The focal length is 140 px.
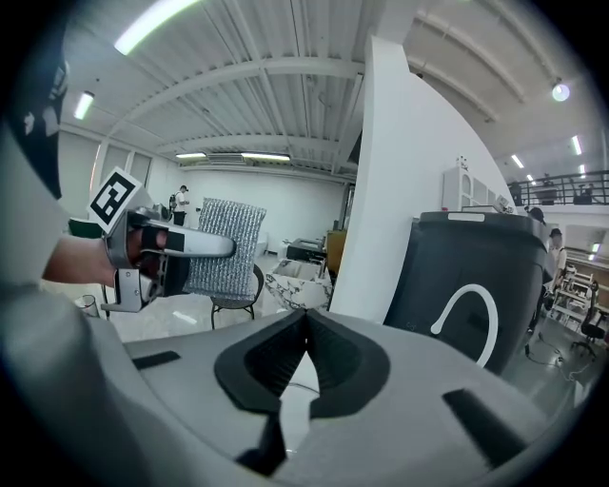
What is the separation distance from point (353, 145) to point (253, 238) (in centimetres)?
264.6

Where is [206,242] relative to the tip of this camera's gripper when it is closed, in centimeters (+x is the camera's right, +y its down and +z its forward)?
(-10.4, -4.7, 3.0)

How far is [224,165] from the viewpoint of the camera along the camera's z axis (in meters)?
3.79

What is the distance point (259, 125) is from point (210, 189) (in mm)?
3058

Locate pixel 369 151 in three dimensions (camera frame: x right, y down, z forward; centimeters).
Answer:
(26.3, -37.4, 54.9)

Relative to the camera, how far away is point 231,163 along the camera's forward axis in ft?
12.16

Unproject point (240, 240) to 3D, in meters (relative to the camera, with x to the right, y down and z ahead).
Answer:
(-0.088, 0.004, 0.172)

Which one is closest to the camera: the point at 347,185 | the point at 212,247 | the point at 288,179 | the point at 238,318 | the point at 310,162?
the point at 212,247

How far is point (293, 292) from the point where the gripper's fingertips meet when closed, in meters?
0.87

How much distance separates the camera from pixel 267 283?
925 mm

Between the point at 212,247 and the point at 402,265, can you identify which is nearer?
the point at 212,247

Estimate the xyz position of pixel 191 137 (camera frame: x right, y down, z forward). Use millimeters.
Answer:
(-2910, -2457, 2506)

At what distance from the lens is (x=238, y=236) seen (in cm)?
17.1

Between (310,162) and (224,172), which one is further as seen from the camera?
(224,172)

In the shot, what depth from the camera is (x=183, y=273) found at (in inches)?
5.33

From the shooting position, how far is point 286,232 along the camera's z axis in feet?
13.81

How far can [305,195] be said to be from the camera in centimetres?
408.2

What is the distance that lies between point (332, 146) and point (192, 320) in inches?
140.88

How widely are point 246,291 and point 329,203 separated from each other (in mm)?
4101

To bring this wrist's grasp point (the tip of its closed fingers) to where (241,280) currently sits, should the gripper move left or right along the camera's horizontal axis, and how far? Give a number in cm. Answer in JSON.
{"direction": "left", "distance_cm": 7.9}

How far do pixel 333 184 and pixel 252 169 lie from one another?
7.957 feet

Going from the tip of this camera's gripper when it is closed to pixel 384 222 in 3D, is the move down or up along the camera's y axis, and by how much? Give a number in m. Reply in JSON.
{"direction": "up", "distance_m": 0.114}

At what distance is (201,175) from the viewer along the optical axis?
4.06 meters

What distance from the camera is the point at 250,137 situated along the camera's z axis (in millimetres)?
2610

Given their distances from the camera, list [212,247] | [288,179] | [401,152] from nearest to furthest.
[212,247] → [401,152] → [288,179]

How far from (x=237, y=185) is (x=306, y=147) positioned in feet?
8.76
